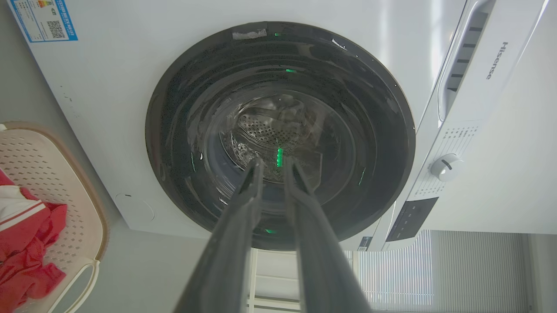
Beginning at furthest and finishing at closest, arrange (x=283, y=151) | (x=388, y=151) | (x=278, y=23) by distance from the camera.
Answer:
(x=283, y=151), (x=388, y=151), (x=278, y=23)

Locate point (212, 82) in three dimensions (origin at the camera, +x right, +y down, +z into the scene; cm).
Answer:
(-10.4, -10.8, 33.9)

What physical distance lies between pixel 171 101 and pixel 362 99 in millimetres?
318

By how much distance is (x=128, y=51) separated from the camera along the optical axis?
1.160 feet

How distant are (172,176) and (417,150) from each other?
50.1 cm

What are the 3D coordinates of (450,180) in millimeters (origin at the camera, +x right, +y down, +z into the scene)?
(365, 64, 440)

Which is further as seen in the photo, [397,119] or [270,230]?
[270,230]

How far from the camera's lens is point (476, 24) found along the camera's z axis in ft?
0.95

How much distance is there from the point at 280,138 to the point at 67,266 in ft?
1.60

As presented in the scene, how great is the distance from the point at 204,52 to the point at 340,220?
427 mm

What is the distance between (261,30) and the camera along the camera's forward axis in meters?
0.30

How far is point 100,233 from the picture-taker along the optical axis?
1.342 ft

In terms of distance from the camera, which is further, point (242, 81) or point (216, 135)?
point (216, 135)

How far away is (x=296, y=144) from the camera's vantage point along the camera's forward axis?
1.555ft

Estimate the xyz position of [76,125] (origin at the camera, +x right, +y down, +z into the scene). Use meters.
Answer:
(-0.438, -0.054, 0.446)

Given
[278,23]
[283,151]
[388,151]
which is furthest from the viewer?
[283,151]

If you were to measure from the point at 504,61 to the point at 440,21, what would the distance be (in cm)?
13.6

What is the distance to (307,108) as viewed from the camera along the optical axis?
1.356 ft

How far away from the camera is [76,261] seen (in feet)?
1.29

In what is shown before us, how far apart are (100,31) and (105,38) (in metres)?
0.01

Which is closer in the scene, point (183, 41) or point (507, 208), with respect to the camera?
point (183, 41)

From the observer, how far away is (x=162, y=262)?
80.4cm

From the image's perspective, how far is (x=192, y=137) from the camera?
41.6 centimetres
